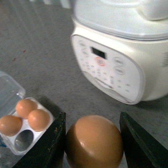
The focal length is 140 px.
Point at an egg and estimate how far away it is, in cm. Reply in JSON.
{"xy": [93, 142], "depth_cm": 8.0}
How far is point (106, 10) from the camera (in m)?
0.191
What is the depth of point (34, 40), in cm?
54.6
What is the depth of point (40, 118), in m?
0.265
